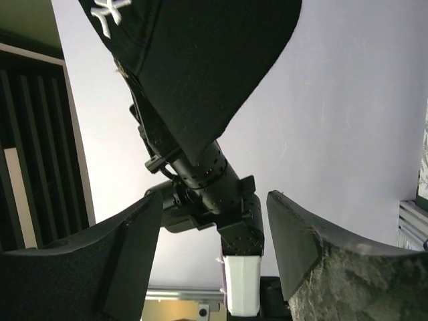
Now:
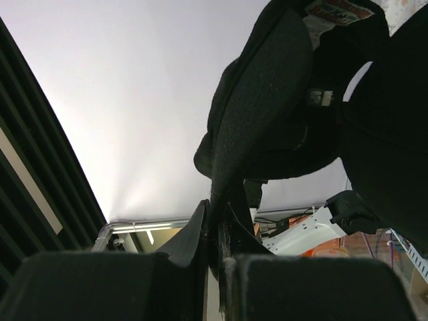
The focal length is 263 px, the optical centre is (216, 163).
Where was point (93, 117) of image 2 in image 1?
[122, 158]
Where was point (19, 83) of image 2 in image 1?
[53, 143]
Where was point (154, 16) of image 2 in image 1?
hidden
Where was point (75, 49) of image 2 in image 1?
[122, 91]
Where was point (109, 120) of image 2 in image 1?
[137, 163]
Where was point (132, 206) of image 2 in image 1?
hidden
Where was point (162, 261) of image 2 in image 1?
on the gripper
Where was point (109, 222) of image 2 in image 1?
hidden
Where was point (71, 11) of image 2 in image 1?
hidden
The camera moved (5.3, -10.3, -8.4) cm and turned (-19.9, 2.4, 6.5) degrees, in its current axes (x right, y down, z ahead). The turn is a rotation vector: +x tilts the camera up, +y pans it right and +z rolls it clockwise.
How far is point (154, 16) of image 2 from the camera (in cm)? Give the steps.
In image 1: hidden, so can't triangulate
Depth ≈ 65.8 cm
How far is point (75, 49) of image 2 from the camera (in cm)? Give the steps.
In image 1: (122, 91)
Lens distortion: small
Corrected for the turn = (122, 91) rotated by (19.9, -2.4, -6.5) degrees = (77, -10)
Parallax in y = -10 - 49 = -59 px
Pixels from centre = -10 - 163 = -173 px
Depth = (focal length × move down - pixels from centre × move ahead) / parallax = (263 × (-10.3) - (-173) × (-8.4)) / (-59) = (-2708.9 - 1453.2) / (-59) = -4162.1 / (-59) = 70.5 cm
